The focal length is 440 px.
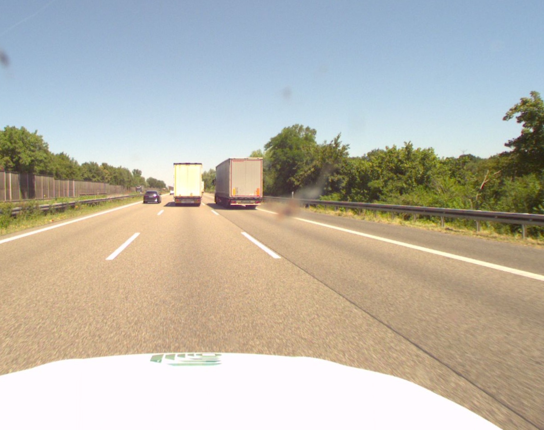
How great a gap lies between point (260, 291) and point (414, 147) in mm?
27997

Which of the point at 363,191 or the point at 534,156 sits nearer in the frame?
the point at 534,156

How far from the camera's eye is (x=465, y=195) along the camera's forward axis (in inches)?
933

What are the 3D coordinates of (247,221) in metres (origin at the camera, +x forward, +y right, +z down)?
(21.09, -1.32, 0.30)

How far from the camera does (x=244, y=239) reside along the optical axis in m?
13.6

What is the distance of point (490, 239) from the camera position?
14.2m

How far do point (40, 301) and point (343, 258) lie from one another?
6.38m

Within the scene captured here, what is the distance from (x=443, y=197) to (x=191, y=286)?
1861 centimetres

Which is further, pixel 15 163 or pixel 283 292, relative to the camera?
pixel 15 163

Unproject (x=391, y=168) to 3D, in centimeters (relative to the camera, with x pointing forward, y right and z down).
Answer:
(3122, 749, -308)

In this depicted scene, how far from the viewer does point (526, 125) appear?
2170 cm

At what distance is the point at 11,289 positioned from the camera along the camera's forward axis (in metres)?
6.25

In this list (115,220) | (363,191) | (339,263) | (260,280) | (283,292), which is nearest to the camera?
(283,292)

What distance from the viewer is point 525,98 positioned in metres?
21.3

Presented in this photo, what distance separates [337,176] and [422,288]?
3330cm

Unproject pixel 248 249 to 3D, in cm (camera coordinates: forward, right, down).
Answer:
(1125, -68, 85)

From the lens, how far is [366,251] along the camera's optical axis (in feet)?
36.8

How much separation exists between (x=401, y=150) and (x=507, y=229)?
1305cm

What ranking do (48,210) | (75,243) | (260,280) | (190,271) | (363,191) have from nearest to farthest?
1. (260,280)
2. (190,271)
3. (75,243)
4. (48,210)
5. (363,191)

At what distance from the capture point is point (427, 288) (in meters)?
7.23

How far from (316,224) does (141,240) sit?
887 centimetres

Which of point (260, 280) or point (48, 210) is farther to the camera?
point (48, 210)

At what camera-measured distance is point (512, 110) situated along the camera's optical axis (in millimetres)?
21971
